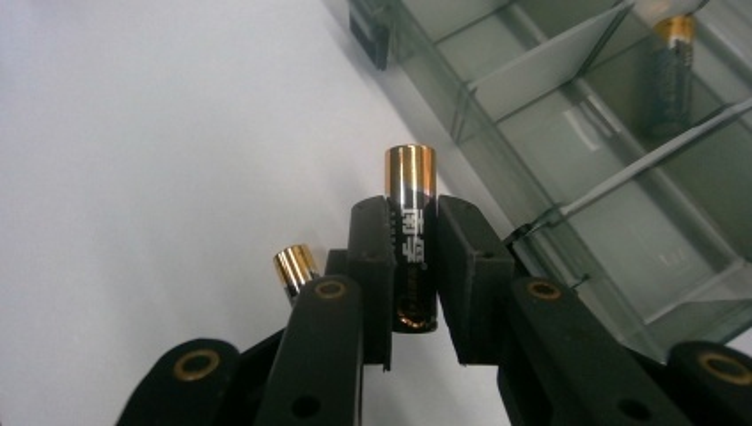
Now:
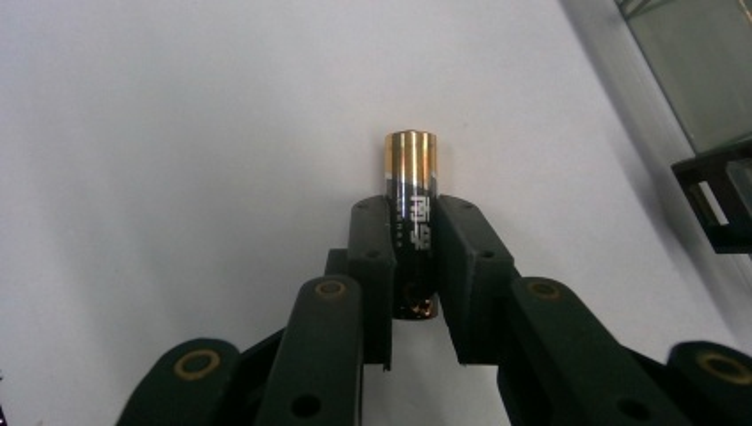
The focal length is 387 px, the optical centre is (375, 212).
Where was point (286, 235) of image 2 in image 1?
[229, 326]
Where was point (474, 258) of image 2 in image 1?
on the gripper
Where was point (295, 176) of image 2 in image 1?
[235, 281]
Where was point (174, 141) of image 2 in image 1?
[150, 265]
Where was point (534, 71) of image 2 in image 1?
hidden
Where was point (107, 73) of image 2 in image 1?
[105, 222]
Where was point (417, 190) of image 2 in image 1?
moved
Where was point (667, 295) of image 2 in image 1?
hidden
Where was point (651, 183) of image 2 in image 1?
hidden
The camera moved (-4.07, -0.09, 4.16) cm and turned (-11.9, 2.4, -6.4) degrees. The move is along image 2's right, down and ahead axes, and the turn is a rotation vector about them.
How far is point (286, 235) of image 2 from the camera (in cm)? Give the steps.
Same point in image 1: (229, 326)
Lens distortion: small
With the camera's turn undone = (229, 326) rotated by (11.9, -2.4, 6.4) degrees = (208, 227)
Shift in x = 208 - 286 = -78 px
Pixels from centre = 208 - 375 = -167 px
Depth = (focal length * move right - pixels from centre * move ahead) / shift = (387 * (-4.07) - (-167) * 4.16) / (-78) = (-1575.09 - (-694.72)) / (-78) = -880.37 / (-78) = 11.3 cm
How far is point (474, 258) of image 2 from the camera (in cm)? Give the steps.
Same point in image 1: it moves with the camera, so can't triangulate
Depth by eye ≈ 6.9 cm
